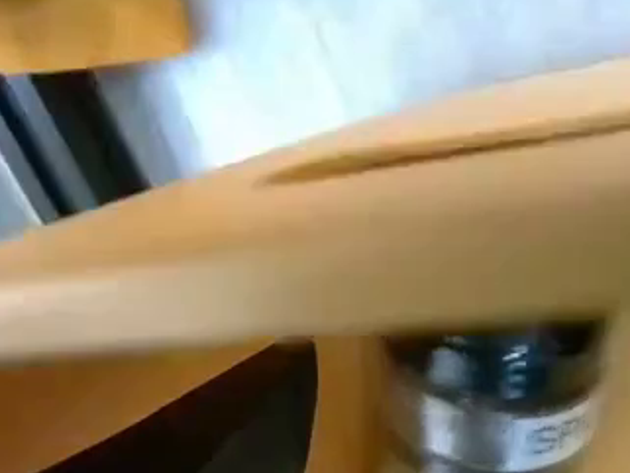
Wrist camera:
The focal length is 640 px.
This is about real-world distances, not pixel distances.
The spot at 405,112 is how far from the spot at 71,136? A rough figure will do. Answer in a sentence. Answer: The actual distance between the spot at 71,136 and the spot at 405,112 is close to 3 inches.
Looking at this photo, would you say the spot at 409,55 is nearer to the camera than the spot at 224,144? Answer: yes
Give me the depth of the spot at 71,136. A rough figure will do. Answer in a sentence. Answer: In this image, the depth of the spot at 71,136 is roughly 6 inches.
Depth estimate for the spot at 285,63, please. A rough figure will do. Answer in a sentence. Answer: Seen from the camera, the spot at 285,63 lies at a depth of 6 inches.
